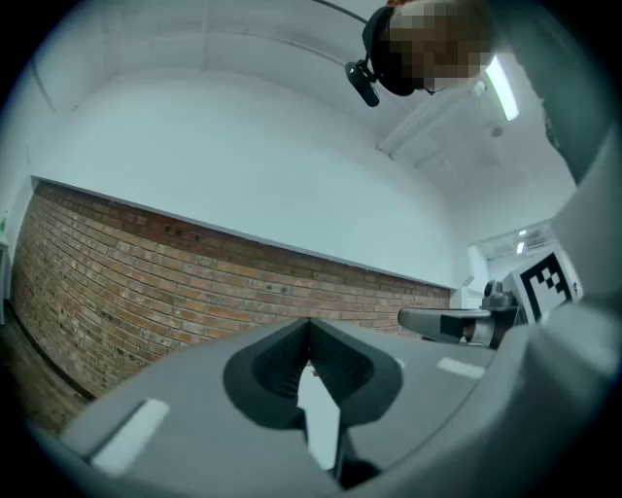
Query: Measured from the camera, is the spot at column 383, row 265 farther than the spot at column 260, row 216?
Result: Yep.
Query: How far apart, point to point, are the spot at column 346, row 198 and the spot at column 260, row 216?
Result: Approximately 0.563 m.
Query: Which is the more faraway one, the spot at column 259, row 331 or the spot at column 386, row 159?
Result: The spot at column 386, row 159.
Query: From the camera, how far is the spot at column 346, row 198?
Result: Approximately 0.923 m.
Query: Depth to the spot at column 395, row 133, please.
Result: Approximately 1.149 m.
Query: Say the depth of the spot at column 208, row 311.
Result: Approximately 0.601 m.
